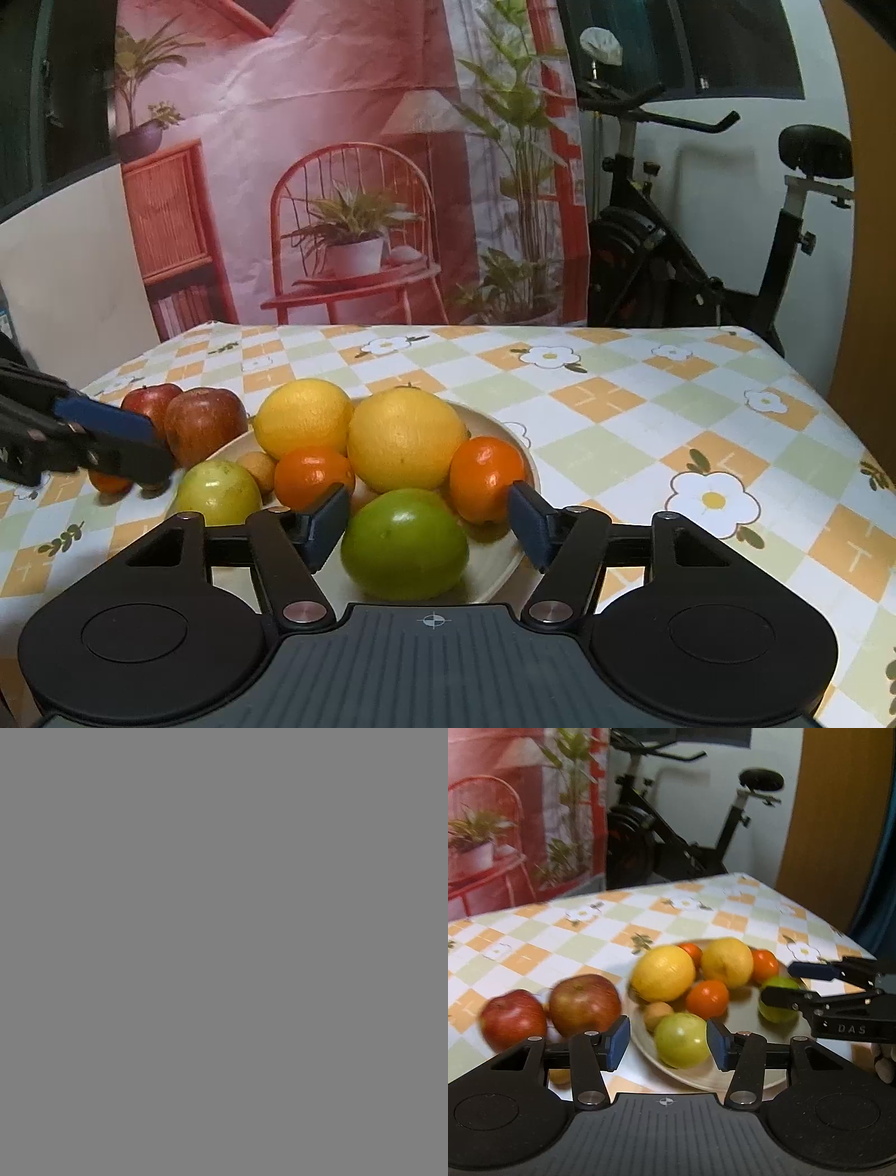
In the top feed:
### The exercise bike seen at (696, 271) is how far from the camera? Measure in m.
About 0.833 m

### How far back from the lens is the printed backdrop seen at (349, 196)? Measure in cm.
About 90.9 cm

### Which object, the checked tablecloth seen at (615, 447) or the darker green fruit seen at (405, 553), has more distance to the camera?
The checked tablecloth

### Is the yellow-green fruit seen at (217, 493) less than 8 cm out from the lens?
No

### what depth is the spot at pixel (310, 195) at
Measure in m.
About 0.876 m

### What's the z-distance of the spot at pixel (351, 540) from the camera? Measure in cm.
About 12.9 cm

